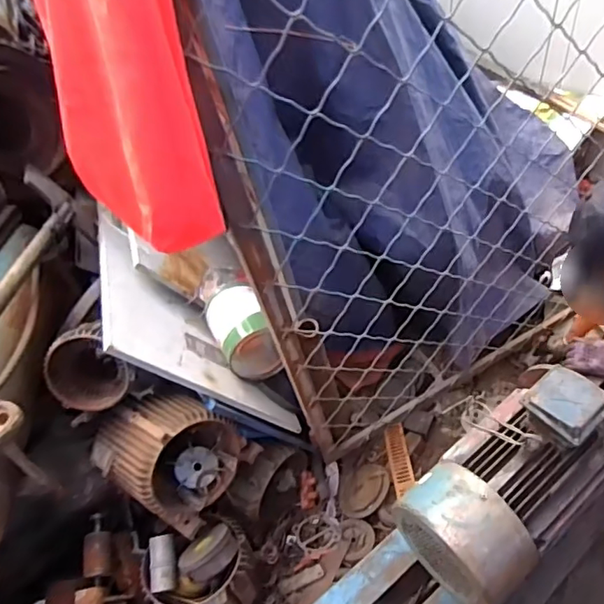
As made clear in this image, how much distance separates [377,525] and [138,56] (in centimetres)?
129.9

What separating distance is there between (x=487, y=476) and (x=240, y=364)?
0.678 m

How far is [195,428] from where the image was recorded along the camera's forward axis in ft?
4.076

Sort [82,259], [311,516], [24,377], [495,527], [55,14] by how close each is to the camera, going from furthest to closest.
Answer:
[82,259] → [311,516] → [24,377] → [495,527] → [55,14]

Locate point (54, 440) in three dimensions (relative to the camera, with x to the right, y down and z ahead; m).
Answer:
(-0.549, 0.328, 1.335)

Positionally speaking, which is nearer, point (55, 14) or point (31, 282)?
point (55, 14)

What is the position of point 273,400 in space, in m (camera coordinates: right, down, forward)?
(-0.062, 0.263, 1.416)

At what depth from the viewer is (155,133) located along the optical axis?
59.8 centimetres

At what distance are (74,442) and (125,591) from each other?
377 mm

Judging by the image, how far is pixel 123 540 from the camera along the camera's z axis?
1.386 meters

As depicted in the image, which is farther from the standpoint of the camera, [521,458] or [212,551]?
[212,551]

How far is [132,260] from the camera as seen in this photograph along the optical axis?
148.2cm

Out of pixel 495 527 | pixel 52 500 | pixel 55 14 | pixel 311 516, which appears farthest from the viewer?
pixel 311 516

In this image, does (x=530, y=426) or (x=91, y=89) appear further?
(x=530, y=426)

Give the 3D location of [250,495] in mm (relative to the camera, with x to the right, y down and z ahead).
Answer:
(-123, 511, 1406)

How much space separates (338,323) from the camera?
3.788 feet

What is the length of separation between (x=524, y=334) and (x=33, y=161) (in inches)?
58.74

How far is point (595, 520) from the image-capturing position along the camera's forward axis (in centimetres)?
131.6

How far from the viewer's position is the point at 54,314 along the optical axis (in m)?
1.360

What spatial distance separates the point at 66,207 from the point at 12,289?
1.065ft

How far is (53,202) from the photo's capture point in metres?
1.486

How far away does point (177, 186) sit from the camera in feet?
2.082

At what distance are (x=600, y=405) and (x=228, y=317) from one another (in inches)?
37.67
